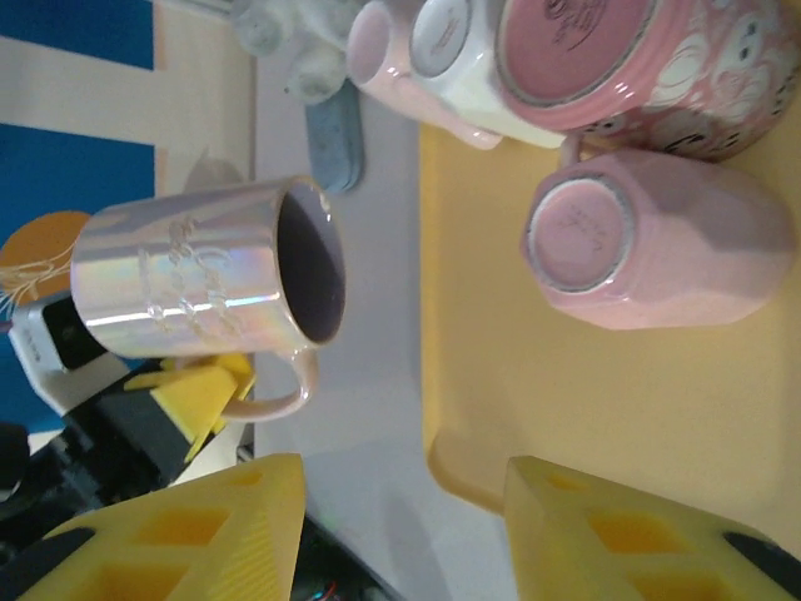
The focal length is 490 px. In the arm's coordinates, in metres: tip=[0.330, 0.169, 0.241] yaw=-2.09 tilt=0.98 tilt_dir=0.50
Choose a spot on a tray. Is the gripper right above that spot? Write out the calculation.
Tray: pixel (685, 416)
Spot straight below the gripper: (776, 367)
Gap right in the picture ≈ -0.041 m
Gap up in the picture ≈ -0.031 m
Picture right, in the arm's axes = (cos(yaw), sin(yaw)) = (cos(-2.09), sin(-2.09)) = (-0.496, -0.868)
Picture up, in the arm's axes = (-sin(yaw), cos(yaw)) = (0.868, -0.496)
Move = gap right * picture right + gap up * picture up = -0.041 * (-0.496, -0.868) + (-0.031) * (0.868, -0.496) = (-0.007, 0.051) m
New position = tip + move = (0.330, 0.169) + (-0.007, 0.051) = (0.323, 0.220) m
Distance to move = sqrt((-0.007)^2 + 0.051^2) = 0.051 m
Lined up (within 0.02 m)? 0.051 >= 0.02, so no
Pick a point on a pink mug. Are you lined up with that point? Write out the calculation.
Pink mug: pixel (641, 238)
Spot straight below the gripper: (776, 367)
Gap right in the picture ≈ -0.012 m
Gap up in the picture ≈ 0.054 m
Picture right, in the arm's axes = (cos(yaw), sin(yaw)) = (cos(-2.09), sin(-2.09)) = (-0.496, -0.868)
Picture up, in the arm's axes = (-sin(yaw), cos(yaw)) = (0.868, -0.496)
Move = gap right * picture right + gap up * picture up = -0.012 * (-0.496, -0.868) + 0.054 * (0.868, -0.496) = (0.053, -0.016) m
New position = tip + move = (0.330, 0.169) + (0.053, -0.016) = (0.383, 0.153) m
Distance to move = sqrt(0.053^2 + (-0.016)^2) = 0.055 m
Lined up (within 0.02 m)? 0.055 >= 0.02, so no
